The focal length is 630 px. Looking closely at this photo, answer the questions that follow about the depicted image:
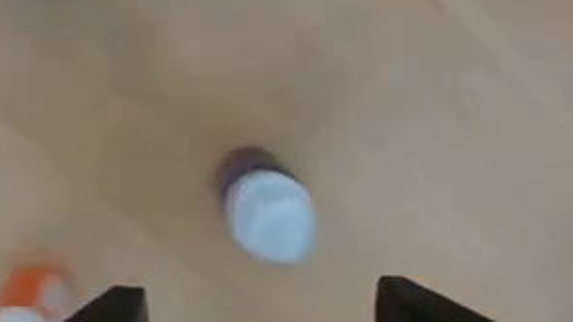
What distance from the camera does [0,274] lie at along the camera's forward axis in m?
0.159

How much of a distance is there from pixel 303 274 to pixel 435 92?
6.1 cm

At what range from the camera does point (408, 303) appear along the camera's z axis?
0.096m

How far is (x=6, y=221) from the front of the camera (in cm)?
15.7

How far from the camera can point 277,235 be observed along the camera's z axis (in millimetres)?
153

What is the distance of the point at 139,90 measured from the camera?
0.158 meters

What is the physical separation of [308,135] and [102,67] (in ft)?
0.187

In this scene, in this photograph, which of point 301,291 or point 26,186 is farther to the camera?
point 301,291

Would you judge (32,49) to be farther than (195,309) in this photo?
No

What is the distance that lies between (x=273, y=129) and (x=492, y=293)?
0.085 m

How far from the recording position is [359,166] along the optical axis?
17.8 cm

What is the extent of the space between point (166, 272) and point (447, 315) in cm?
9.7

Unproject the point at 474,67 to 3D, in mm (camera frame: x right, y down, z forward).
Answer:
(50, -25, 179)

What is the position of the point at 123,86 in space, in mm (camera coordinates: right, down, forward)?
(-41, -19, 157)

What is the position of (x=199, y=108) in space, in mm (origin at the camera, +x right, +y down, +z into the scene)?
(-23, -13, 163)

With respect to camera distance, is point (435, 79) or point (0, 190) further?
point (435, 79)

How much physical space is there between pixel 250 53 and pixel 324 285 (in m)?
0.069

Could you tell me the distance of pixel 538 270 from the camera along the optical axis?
0.654 feet

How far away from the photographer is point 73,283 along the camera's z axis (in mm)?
165

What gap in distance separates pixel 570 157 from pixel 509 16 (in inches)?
1.79

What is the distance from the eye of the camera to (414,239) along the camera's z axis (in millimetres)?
187
